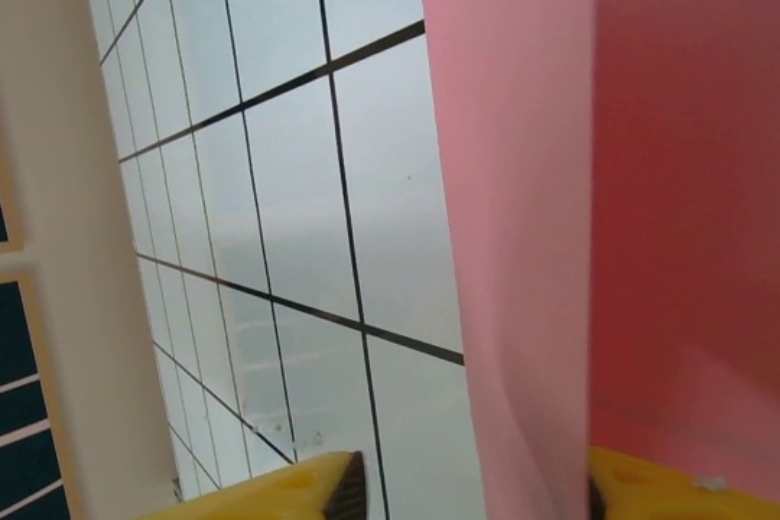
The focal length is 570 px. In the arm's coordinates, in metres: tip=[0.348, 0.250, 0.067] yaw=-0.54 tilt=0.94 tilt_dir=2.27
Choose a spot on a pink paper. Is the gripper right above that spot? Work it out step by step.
Pink paper: at (754, 214)
Going straight down, the gripper lands at: (653, 392)
Offset right in the picture ~ 0.019 m
Offset up in the picture ~ 0.040 m
Picture right, in the arm's axes = (cos(yaw), sin(yaw)) = (cos(-0.54), sin(-0.54)) = (0.858, -0.514)
Picture up, in the arm's axes = (-sin(yaw), cos(yaw)) = (0.514, 0.858)
Move = offset right * picture right + offset up * picture up = 0.019 * (0.858, -0.514) + 0.040 * (0.514, 0.858) = (0.037, 0.025) m
Target = tip + move = (0.348, 0.250) + (0.037, 0.025) = (0.385, 0.275) m
Distance to move = sqrt(0.037**2 + 0.025**2) = 0.045 m
Lined up (within 0.02 m)? 0.045 >= 0.02, so no
